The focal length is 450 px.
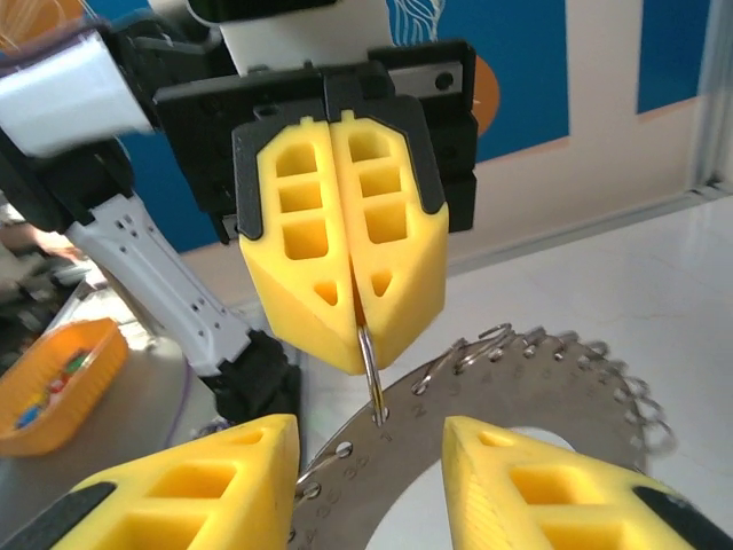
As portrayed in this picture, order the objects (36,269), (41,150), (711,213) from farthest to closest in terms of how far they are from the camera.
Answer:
1. (36,269)
2. (711,213)
3. (41,150)

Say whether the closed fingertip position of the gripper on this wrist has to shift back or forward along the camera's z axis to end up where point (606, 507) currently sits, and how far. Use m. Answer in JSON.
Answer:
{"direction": "back", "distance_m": 0.035}

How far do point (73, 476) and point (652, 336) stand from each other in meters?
0.765

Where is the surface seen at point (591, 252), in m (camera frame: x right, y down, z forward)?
(0.346, -0.034, 0.681)

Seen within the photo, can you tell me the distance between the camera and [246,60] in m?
0.146

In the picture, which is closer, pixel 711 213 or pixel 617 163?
pixel 711 213

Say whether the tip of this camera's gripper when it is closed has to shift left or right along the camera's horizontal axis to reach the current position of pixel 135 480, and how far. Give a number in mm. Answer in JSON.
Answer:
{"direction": "left", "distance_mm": 34}

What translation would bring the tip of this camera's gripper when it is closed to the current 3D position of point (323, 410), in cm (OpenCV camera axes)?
(-5.4, 14.1, 48.3)

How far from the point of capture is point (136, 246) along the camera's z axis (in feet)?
1.389

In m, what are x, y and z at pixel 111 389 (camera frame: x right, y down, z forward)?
(-0.412, 0.186, 0.729)

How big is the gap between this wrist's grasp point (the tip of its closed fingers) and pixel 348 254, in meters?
0.040

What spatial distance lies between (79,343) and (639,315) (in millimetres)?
905

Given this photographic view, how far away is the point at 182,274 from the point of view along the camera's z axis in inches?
17.86

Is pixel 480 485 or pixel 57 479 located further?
pixel 57 479

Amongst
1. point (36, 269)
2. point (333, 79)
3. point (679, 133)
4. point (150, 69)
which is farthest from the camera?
point (36, 269)

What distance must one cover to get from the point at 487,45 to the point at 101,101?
540 mm

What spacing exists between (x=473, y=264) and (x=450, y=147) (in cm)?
61.6

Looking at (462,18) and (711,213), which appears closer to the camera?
(462,18)

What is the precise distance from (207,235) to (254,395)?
1.213 feet

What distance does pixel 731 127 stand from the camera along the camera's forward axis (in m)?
0.721

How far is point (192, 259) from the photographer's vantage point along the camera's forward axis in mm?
783

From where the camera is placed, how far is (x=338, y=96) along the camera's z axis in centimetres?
12.4

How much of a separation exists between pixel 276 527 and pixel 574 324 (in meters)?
0.582

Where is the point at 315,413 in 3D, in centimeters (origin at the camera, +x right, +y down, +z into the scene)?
(-6.3, 17.8, 57.9)

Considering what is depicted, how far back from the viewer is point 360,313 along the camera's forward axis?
0.099 meters

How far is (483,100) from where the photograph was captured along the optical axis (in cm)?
68.0

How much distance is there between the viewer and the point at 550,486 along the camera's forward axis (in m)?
0.072
